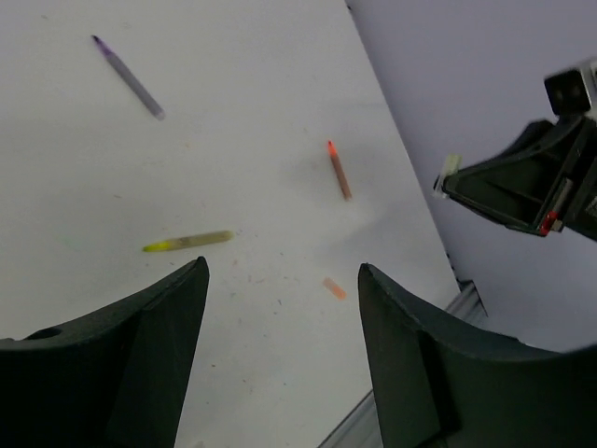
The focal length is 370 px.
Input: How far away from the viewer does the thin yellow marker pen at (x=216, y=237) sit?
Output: ~16.9 inches.
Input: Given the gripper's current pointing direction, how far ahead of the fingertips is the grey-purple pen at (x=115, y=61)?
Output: ~12.1 inches.
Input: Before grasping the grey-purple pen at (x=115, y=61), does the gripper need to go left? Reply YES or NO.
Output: YES.
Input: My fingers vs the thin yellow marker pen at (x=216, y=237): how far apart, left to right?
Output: 3.6 inches left.
